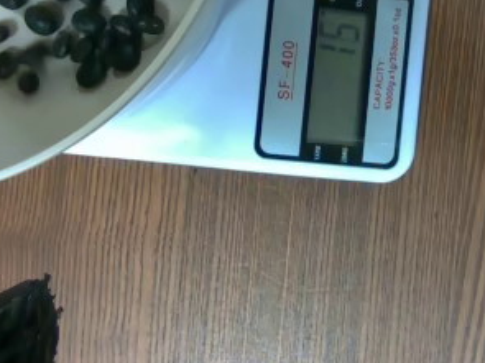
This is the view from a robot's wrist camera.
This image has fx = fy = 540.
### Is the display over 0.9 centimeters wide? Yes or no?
yes

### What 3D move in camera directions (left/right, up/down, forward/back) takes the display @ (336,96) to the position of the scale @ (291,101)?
left by 1.7 centimeters, then down by 0.2 centimeters, then back by 0.1 centimeters

